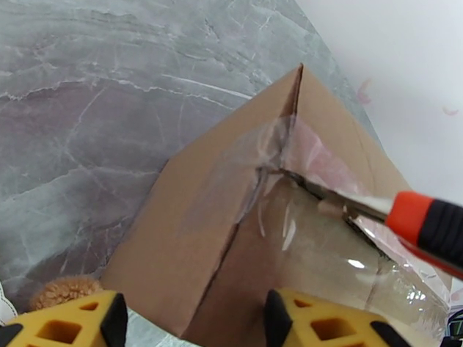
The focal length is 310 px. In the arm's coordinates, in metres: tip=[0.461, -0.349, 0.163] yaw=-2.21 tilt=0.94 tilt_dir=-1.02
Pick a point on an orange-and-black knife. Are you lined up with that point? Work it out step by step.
Orange-and-black knife: at (439, 233)
Where the gripper would land if lowered vertically: (205, 301)
Error right in the image ≈ 0.021 m
Error up in the image ≈ 0.014 m
Image right, in the arm's axes = (cos(yaw), sin(yaw)) = (cos(-2.21), sin(-2.21)) = (-0.597, -0.803)
Image up, in the arm's axes = (-sin(yaw), cos(yaw)) = (0.803, -0.597)
Move = error right × image right + error up × image up = 0.021 × (-0.597, -0.803) + 0.014 × (0.803, -0.597) = (-0.001, -0.025) m
Goal = tip + move = (0.461, -0.349) + (-0.001, -0.025) = (0.460, -0.374) m
Length of the move = √((-0.001)² + (-0.025)²) = 0.025 m
Lined up (within 0.02 m)? 0.025 ≥ 0.02, so no
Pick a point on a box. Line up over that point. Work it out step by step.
Box: at (205, 215)
Where the gripper would land if lowered vertically: (205, 301)
Error right in the image ≈ 0.012 m
Error up in the image ≈ 0.034 m
Image right, in the arm's axes = (cos(yaw), sin(yaw)) = (cos(-2.21), sin(-2.21)) = (-0.597, -0.803)
Image up, in the arm's axes = (-sin(yaw), cos(yaw)) = (0.803, -0.597)
Move = error right × image right + error up × image up = 0.012 × (-0.597, -0.803) + 0.034 × (0.803, -0.597) = (0.020, -0.030) m
Goal = tip + move = (0.461, -0.349) + (0.020, -0.030) = (0.481, -0.379) m
Length of the move = √(0.020² + (-0.030)²) = 0.036 m
Already lined up (within 0.02 m)? 0.036 ≥ 0.02, so no
